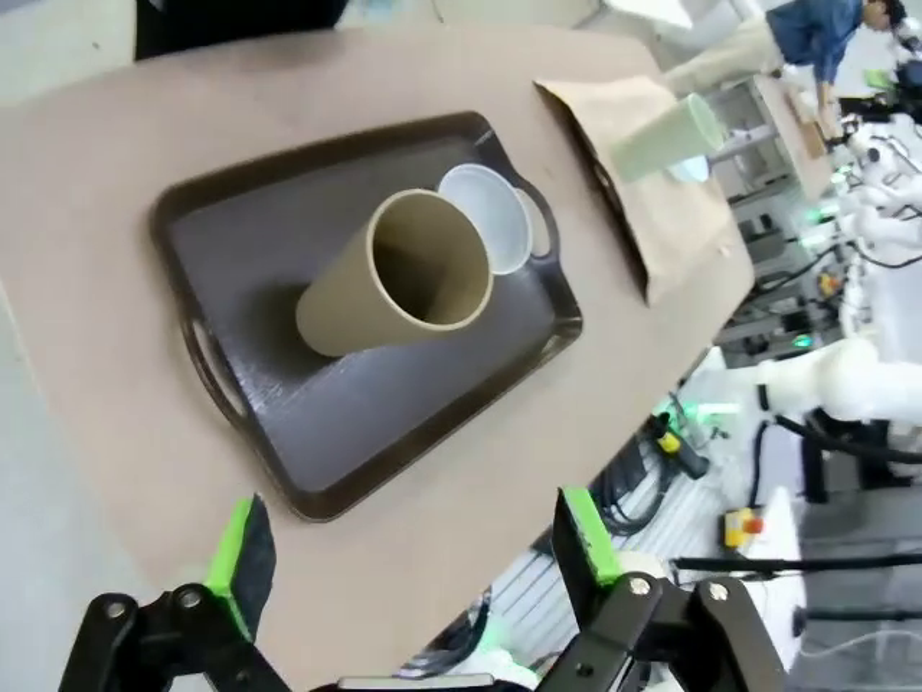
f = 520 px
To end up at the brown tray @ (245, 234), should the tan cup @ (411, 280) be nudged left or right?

left

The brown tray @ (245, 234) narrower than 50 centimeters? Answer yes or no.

yes

